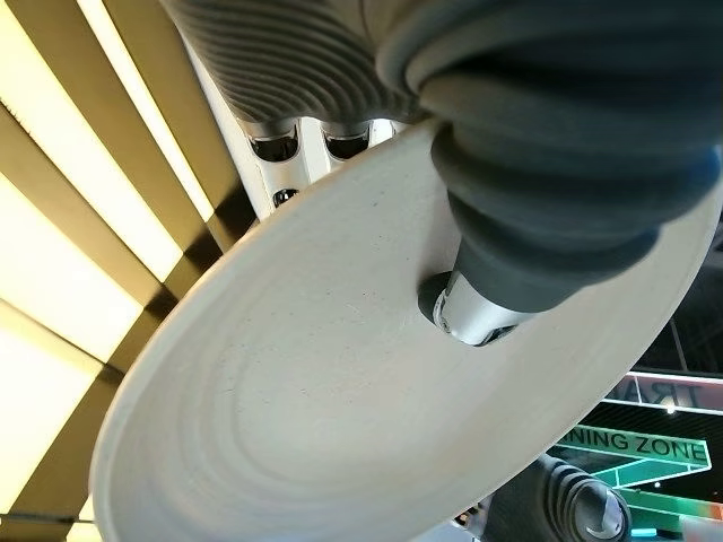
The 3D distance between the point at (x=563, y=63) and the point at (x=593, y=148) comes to 1.2cm.
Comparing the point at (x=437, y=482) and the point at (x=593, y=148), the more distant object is the point at (x=437, y=482).
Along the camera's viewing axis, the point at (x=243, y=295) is 7.9cm out.
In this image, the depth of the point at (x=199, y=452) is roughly 11.2cm.
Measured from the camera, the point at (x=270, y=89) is 8.5cm away.
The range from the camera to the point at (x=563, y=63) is 4.6cm.
